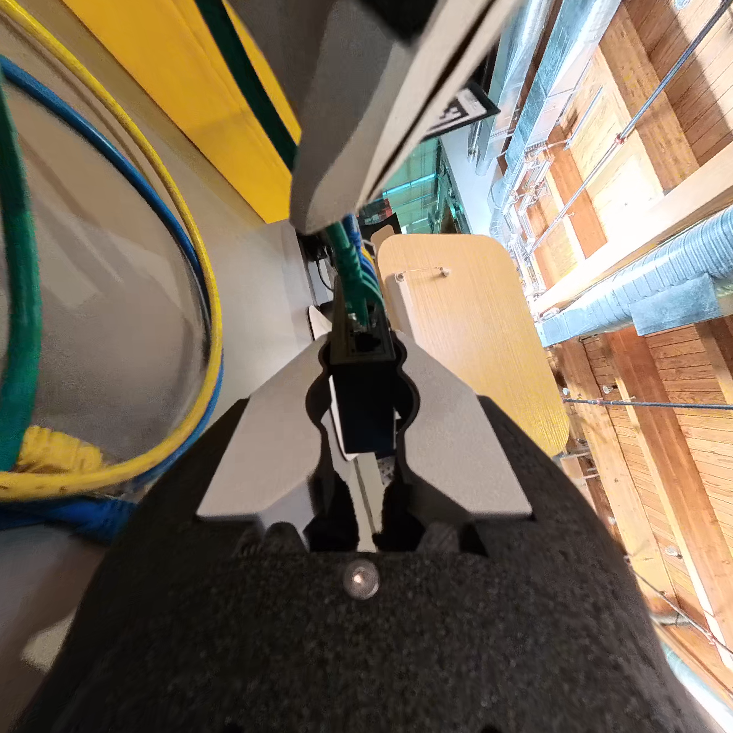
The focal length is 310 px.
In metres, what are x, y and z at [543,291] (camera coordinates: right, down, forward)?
(2.767, -1.177, 4.799)

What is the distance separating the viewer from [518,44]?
3.13m

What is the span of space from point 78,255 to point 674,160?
3944 mm

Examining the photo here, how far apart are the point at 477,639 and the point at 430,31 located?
0.09 m

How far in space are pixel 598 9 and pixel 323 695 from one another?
159.08 inches

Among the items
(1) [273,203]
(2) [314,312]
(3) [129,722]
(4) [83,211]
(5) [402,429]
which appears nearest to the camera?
(3) [129,722]

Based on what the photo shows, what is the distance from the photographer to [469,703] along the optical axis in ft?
0.12

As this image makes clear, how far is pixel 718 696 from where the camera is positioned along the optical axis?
301.5cm

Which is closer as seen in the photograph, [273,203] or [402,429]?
[402,429]

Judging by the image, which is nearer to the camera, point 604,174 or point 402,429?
point 402,429

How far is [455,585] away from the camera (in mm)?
49

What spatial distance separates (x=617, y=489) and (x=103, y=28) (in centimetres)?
622.5

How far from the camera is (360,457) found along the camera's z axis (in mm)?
498

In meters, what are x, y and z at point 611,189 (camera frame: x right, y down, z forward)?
(2.742, -1.980, 3.449)

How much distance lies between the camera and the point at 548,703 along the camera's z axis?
1.50 inches

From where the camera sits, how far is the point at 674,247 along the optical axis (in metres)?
2.01

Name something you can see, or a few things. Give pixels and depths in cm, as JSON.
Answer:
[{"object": "green plug", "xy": [355, 277], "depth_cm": 11.1}, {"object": "black switch", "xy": [363, 396], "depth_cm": 11.9}]

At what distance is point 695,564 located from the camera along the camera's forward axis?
10.936 ft
